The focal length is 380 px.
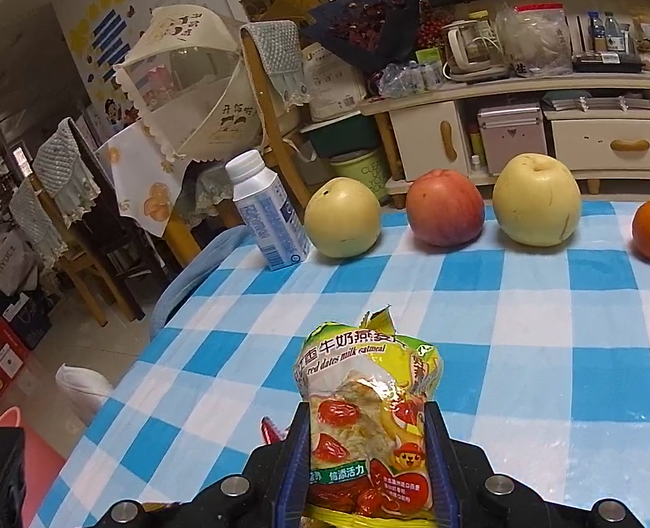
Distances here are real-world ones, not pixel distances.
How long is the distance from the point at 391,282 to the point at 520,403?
0.557 feet

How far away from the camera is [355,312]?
1.052 feet

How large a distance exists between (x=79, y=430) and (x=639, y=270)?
5.543ft

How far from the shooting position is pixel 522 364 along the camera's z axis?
0.21 metres

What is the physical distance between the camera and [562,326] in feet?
0.71

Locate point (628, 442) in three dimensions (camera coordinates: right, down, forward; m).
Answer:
(0.157, 0.088, 0.132)

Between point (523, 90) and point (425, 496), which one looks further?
point (523, 90)

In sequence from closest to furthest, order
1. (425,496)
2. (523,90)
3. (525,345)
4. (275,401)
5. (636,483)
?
(425,496)
(636,483)
(525,345)
(275,401)
(523,90)

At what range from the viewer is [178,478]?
0.24 m

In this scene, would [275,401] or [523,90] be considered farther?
[523,90]

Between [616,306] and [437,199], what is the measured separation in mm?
174

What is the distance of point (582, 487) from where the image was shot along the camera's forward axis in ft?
0.42

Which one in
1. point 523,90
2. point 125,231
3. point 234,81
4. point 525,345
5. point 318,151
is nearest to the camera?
point 525,345

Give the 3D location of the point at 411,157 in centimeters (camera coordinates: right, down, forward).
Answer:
(31.0, -40.3, 134.8)

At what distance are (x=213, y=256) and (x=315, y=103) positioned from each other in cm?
118.6

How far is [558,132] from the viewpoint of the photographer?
1.02 m

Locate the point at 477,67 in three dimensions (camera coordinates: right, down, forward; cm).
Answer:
(48.9, -69.3, 109.6)

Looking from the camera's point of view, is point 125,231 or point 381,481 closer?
point 381,481

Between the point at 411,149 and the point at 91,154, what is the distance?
1.18 meters

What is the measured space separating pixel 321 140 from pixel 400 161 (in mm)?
370

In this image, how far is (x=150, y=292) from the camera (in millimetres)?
1886

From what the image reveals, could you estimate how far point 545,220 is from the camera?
0.868 feet

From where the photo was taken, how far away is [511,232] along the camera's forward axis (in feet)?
0.97
